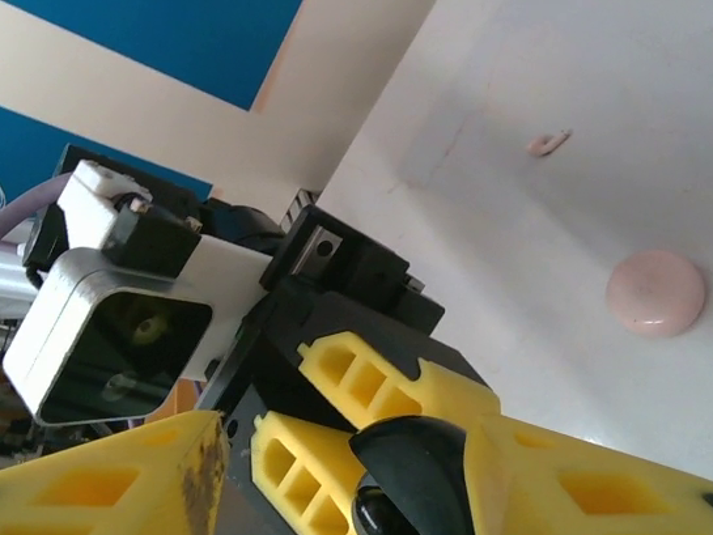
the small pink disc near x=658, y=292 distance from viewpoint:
28.1 centimeters
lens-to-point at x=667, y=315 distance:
27.6 centimeters
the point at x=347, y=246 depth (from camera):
17.9 centimeters
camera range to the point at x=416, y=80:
59.3 centimeters
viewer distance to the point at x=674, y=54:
33.1 centimeters
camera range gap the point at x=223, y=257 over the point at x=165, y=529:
9.5 centimeters
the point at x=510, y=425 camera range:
8.5 centimeters
